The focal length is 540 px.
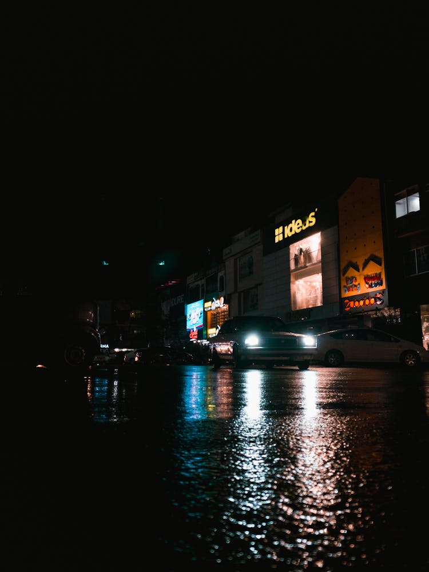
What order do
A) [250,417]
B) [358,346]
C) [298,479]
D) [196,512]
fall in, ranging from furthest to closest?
1. [358,346]
2. [250,417]
3. [298,479]
4. [196,512]

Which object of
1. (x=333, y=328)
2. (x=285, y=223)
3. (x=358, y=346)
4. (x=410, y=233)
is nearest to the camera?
(x=358, y=346)

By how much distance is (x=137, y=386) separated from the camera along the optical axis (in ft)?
27.7

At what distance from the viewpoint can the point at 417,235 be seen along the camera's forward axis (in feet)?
106

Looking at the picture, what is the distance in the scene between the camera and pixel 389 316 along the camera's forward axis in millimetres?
33375

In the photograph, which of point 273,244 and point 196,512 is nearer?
point 196,512

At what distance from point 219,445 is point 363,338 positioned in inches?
744

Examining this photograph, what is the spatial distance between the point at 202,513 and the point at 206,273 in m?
72.9

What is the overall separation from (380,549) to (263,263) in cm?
5309

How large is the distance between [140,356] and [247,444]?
27.2 m

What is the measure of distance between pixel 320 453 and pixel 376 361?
1900cm

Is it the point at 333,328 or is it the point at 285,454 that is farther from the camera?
the point at 333,328

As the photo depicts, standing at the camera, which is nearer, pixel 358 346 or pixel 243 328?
pixel 243 328

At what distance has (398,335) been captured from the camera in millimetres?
32750

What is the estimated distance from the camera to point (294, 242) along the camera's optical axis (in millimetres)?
47781

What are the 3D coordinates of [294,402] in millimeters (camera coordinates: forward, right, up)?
(5734, 861, -1253)

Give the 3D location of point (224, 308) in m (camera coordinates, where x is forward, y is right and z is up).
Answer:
(65.81, 1.23, -2.71)

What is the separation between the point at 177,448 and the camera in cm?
314

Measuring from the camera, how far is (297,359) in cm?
1558

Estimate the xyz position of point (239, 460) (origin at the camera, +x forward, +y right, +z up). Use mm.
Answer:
(2773, 129, -902)

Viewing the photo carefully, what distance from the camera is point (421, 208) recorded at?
3162cm

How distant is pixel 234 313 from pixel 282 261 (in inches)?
499

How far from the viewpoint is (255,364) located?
20.3 metres
